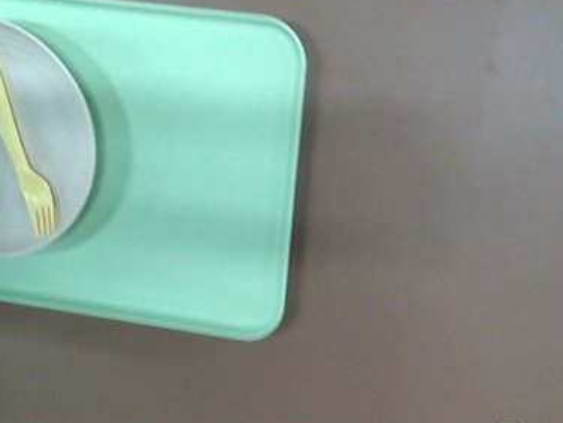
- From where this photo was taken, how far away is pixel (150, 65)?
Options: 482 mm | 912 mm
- 482 mm
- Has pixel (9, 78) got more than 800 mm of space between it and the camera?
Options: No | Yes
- No
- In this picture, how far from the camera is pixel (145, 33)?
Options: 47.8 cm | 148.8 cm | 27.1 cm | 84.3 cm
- 47.8 cm
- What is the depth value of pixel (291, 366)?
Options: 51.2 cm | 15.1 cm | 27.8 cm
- 51.2 cm
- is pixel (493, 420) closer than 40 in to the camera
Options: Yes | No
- Yes
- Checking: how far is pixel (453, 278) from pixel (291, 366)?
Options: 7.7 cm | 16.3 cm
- 16.3 cm
